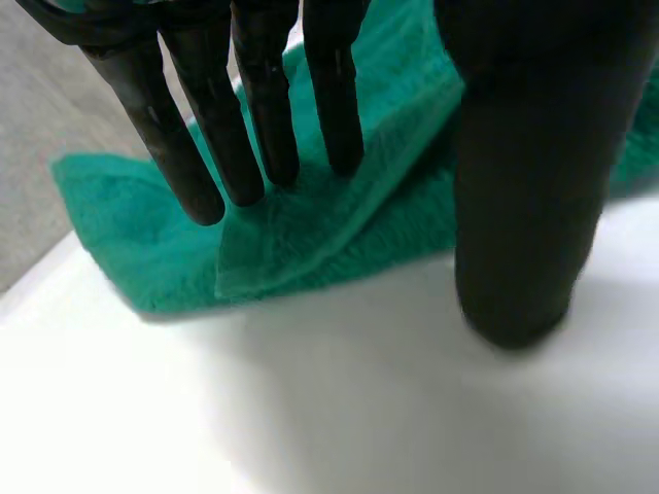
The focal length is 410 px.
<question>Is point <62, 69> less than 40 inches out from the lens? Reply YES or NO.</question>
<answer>YES</answer>
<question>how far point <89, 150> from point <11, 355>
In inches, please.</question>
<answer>14.5</answer>
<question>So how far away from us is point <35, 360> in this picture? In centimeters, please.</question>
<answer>27.2</answer>
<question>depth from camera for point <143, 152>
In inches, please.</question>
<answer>24.9</answer>
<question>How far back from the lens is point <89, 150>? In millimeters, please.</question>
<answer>580</answer>
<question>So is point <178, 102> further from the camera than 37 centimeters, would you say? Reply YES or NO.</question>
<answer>YES</answer>
